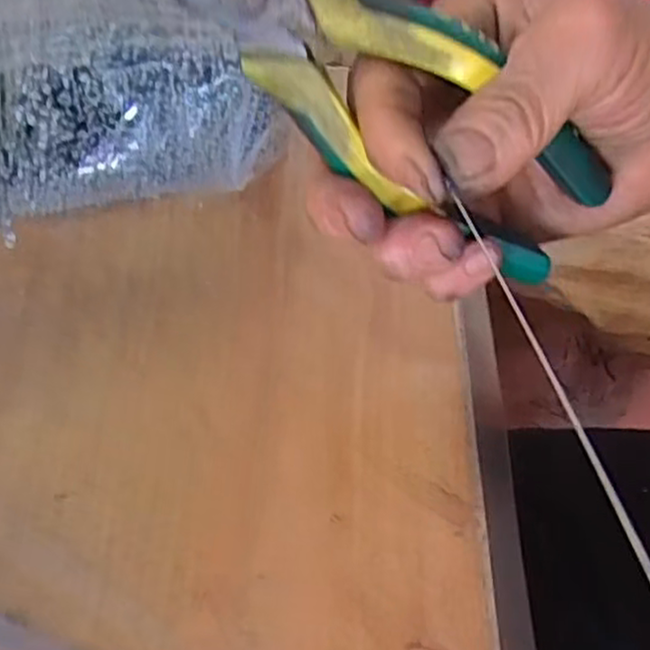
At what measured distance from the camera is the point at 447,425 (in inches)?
11.14

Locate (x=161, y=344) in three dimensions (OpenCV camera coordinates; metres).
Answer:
(-0.066, 0.011, 0.310)

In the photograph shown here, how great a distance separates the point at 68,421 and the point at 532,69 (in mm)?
205

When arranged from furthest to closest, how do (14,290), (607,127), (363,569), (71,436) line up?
(14,290)
(71,436)
(363,569)
(607,127)

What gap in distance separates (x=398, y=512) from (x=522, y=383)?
1.173ft

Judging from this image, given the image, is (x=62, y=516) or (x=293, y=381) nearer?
(x=62, y=516)

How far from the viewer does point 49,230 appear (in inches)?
13.93

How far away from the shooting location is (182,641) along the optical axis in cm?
22.7

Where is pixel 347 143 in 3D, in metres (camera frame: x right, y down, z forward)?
(0.007, -0.047, 0.208)

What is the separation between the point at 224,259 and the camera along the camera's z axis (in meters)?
0.341

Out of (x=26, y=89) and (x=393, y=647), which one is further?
(x=26, y=89)

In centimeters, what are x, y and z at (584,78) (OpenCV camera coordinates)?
(7.0, -6.4, 19.8)

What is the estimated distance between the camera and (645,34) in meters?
0.205

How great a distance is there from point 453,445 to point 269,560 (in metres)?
0.084

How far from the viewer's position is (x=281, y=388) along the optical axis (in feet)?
0.976

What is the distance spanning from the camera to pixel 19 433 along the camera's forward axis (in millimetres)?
282

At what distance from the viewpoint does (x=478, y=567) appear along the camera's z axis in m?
0.244

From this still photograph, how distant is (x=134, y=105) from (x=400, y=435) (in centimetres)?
16.9

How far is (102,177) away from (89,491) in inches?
5.65

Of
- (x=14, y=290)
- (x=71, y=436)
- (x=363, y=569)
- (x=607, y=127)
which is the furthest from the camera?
(x=14, y=290)

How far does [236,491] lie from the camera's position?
0.869 ft

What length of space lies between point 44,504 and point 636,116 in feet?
0.768

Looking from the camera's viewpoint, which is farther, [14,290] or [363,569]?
[14,290]
